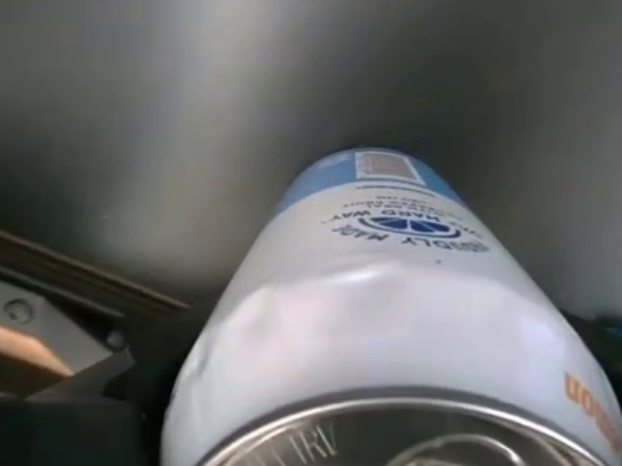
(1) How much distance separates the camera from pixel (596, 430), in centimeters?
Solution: ~5.2 cm
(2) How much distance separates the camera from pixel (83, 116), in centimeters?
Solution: ~14.7 cm
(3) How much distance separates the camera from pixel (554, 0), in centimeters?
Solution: ~12.7 cm
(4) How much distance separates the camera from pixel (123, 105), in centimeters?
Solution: ~14.5 cm
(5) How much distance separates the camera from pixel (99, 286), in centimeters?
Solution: ~15.1 cm
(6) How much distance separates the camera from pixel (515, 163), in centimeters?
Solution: ~14.2 cm
